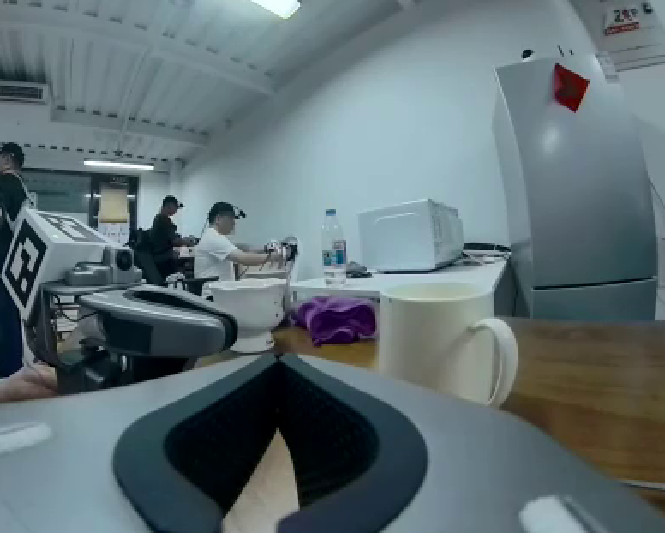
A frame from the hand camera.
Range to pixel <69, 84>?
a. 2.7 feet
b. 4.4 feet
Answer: b.
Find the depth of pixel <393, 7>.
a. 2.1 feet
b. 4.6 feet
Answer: b.
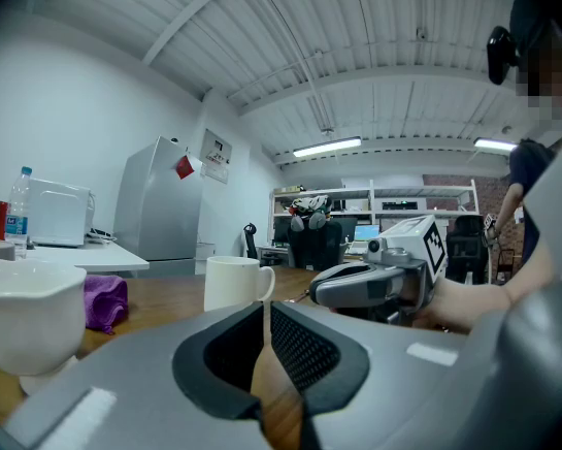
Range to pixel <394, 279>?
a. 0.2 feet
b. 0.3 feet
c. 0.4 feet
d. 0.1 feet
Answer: c.
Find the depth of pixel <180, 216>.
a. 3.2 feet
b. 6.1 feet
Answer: a.
